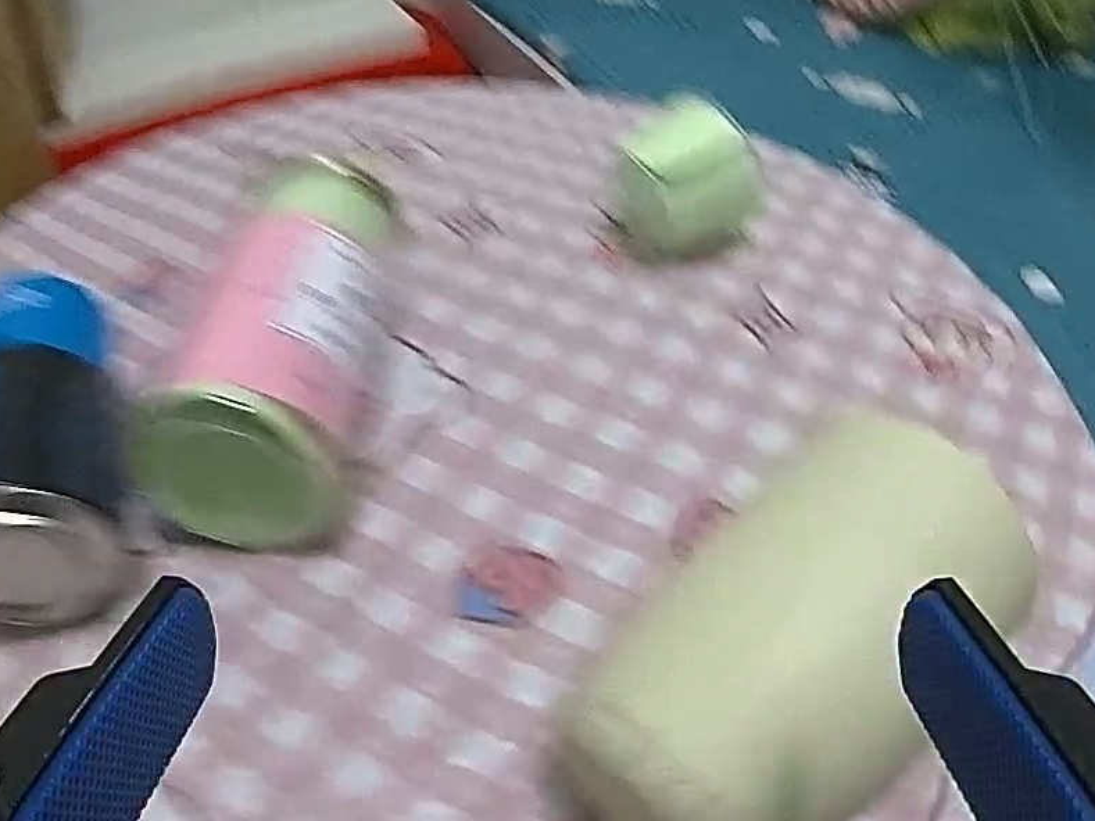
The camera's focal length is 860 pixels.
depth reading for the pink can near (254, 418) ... 22.8 centimeters
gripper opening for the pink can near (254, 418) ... 6.2 centimeters
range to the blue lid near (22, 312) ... 25.9 centimeters
